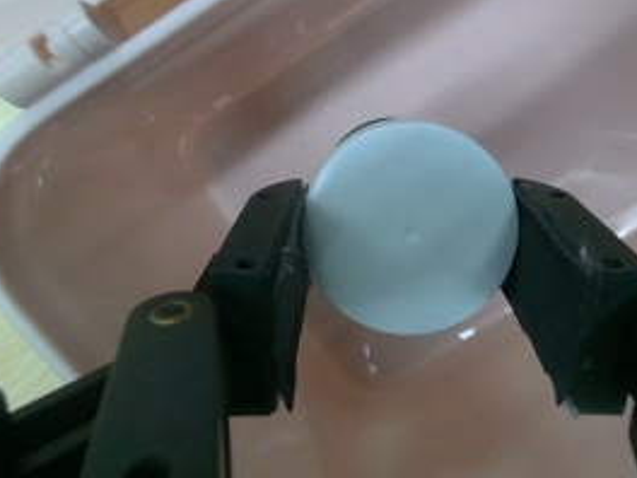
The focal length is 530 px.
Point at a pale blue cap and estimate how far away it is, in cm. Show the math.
Pixel: (413, 225)
Edge pixels: (411, 121), (411, 334)
Size in the image = 334 - 121 = 213 px
Physical size ≈ 4.0 cm
Distance from the camera = focal length × physical size / size in the image = 530 × 4.0 / 213 = 10.0 cm
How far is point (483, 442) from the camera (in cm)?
19.0
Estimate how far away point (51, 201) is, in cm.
10.8
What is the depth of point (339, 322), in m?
0.234
